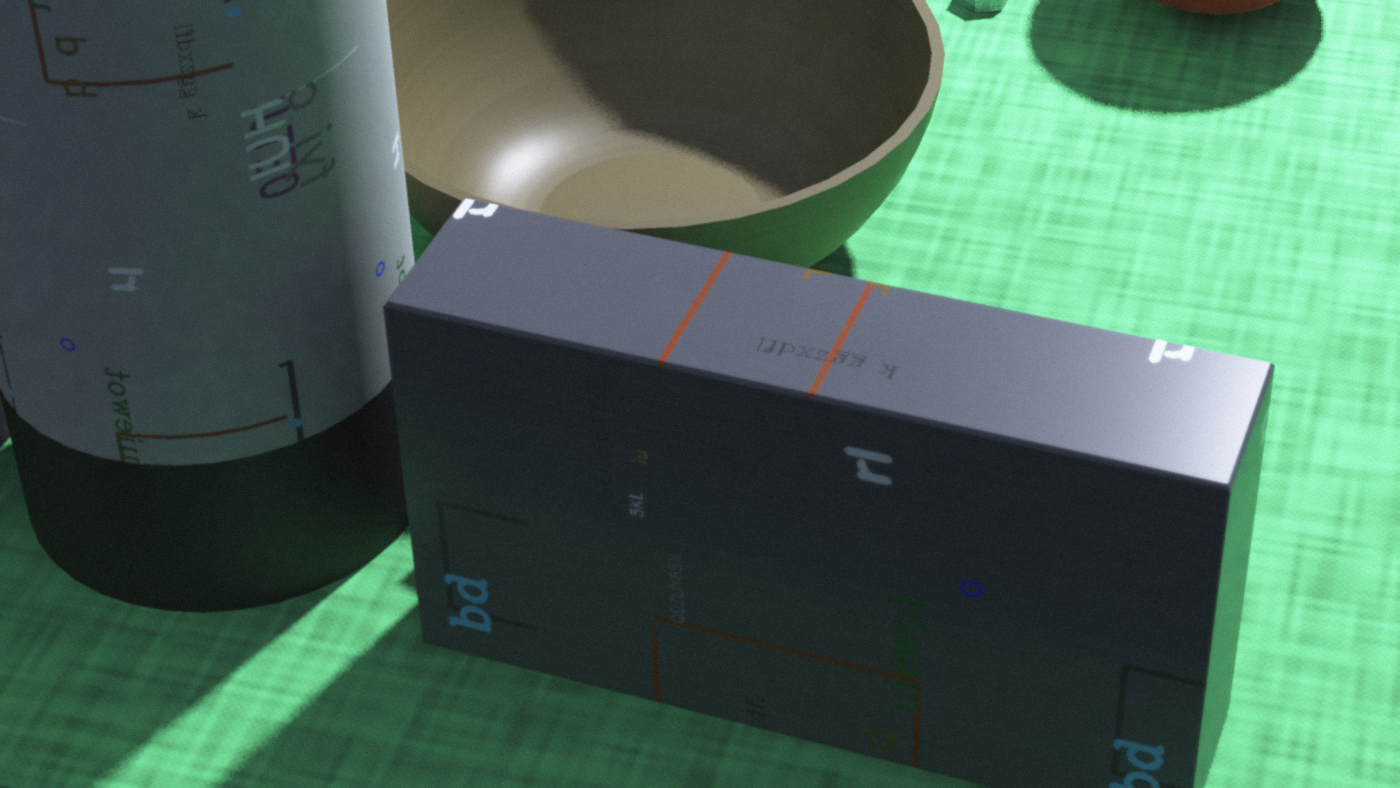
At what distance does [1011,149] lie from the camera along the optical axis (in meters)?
0.705

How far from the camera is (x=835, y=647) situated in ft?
1.742

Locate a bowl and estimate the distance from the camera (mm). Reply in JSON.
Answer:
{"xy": [667, 113], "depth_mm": 708}

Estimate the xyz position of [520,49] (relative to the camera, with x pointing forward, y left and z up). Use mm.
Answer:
(702, 44, 85)

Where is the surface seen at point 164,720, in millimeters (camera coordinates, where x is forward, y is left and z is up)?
(559, 105, -64)

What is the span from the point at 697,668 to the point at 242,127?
13.5 cm

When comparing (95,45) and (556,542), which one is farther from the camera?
(556,542)

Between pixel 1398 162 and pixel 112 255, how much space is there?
33.0cm

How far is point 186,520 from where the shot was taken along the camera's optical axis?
1.859 feet

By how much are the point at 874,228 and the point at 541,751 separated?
18.5 cm

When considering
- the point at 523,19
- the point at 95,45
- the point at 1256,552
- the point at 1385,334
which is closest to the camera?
the point at 95,45

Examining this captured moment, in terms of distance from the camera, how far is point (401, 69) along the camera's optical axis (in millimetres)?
675

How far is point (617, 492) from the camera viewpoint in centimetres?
52.7

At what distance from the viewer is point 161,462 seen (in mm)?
557

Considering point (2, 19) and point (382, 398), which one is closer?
point (2, 19)

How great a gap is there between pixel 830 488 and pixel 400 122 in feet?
0.671

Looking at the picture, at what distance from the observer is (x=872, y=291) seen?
0.518m

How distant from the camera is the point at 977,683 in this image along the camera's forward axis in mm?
523
